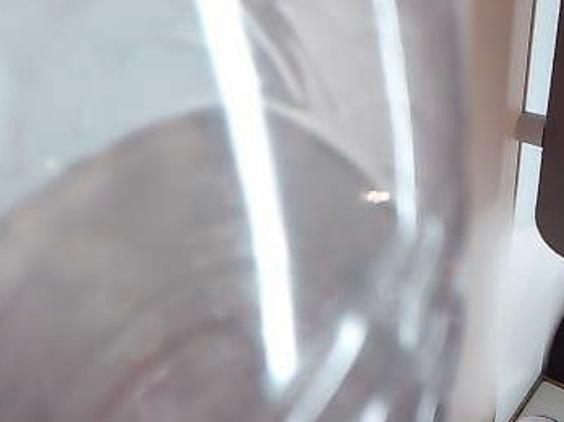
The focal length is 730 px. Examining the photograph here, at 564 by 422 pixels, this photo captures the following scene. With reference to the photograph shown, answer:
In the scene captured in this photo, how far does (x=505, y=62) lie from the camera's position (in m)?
0.491

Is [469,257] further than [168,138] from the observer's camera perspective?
Yes

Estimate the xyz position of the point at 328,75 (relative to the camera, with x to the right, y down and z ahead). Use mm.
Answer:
(21, -61, 328)

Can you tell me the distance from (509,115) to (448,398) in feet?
0.774

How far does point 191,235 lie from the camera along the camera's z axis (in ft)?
0.928

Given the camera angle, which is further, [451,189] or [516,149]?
[516,149]

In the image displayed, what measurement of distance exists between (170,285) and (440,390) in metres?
0.364

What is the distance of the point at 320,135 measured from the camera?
337 millimetres

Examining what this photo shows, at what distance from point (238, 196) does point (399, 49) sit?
5.20 inches

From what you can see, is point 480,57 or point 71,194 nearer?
point 71,194

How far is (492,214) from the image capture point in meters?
0.560

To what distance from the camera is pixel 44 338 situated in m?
0.237

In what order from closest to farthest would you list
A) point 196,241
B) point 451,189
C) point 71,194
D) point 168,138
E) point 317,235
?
point 71,194 < point 168,138 < point 196,241 < point 317,235 < point 451,189

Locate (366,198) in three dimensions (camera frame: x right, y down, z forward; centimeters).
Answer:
(4.5, -0.7, 39.2)

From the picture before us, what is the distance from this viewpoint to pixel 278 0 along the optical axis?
285mm

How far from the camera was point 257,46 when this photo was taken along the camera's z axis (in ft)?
0.923

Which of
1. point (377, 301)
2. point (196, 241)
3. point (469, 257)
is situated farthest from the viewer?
point (469, 257)

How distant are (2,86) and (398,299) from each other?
0.317 metres

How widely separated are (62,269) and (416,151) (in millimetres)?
246

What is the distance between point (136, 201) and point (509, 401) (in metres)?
0.632

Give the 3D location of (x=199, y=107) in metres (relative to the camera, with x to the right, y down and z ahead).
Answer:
(-0.030, -0.038, 0.265)

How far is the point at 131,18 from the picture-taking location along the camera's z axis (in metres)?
0.228

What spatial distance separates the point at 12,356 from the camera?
22.9 cm
